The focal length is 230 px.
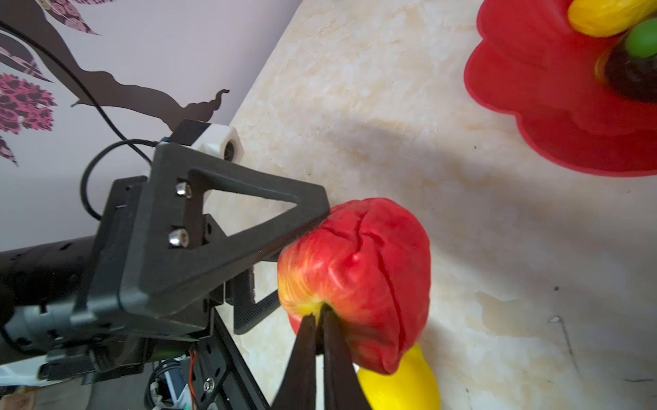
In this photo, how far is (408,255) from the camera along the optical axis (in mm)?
95

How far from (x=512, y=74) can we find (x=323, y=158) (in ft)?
0.735

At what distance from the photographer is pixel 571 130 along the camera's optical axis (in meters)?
0.193

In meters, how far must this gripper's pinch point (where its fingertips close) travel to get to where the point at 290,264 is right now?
0.028

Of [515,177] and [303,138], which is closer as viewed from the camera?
[515,177]

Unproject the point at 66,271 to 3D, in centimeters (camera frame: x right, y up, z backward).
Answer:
(-12.3, -3.4, -11.2)

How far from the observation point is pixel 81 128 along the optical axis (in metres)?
0.427

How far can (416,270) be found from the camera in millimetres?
95

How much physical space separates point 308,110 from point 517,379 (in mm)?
386

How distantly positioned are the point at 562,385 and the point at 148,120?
2.221 ft

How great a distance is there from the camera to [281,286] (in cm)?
10.0

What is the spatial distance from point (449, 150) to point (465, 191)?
48mm

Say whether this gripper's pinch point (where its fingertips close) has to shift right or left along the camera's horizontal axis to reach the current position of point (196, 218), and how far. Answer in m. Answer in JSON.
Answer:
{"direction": "left", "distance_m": 0.055}

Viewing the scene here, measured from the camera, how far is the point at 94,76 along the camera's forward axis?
411mm

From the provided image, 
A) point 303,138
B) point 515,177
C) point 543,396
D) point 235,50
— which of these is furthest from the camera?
point 235,50

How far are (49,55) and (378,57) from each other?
0.528 m

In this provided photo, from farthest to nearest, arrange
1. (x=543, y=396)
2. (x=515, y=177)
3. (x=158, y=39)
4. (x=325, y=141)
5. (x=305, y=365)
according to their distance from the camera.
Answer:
(x=158, y=39)
(x=325, y=141)
(x=515, y=177)
(x=543, y=396)
(x=305, y=365)

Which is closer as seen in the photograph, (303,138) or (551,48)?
(551,48)

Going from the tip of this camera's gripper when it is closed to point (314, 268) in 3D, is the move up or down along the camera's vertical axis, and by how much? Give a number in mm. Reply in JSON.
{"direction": "up", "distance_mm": 25}

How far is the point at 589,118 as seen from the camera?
0.640ft

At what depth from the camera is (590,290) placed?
0.544 feet

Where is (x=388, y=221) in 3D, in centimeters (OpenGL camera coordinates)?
(3.0, -1.0, -10.0)

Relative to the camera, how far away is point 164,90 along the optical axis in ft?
1.581

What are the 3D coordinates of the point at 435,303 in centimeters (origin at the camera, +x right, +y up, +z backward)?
(10.7, -9.1, -21.2)

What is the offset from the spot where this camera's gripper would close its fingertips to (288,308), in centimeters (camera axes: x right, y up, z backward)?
(-1.4, 0.6, -0.4)

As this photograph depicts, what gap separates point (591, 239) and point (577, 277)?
2.9cm

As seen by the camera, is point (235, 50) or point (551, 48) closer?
point (551, 48)
